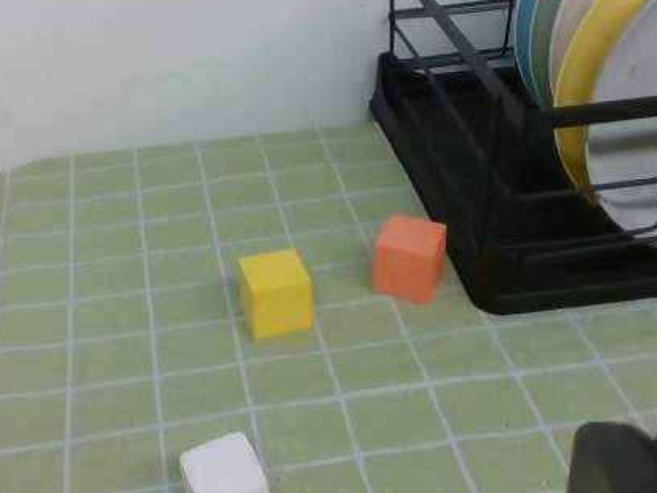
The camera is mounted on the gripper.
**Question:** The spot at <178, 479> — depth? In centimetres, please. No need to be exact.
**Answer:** 50

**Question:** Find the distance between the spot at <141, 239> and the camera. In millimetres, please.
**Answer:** 690

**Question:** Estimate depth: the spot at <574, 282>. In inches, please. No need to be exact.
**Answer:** 24

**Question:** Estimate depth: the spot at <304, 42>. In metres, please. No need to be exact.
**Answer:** 0.80

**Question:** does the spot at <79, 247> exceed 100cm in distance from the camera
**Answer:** Nope

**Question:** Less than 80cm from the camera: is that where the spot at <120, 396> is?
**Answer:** Yep

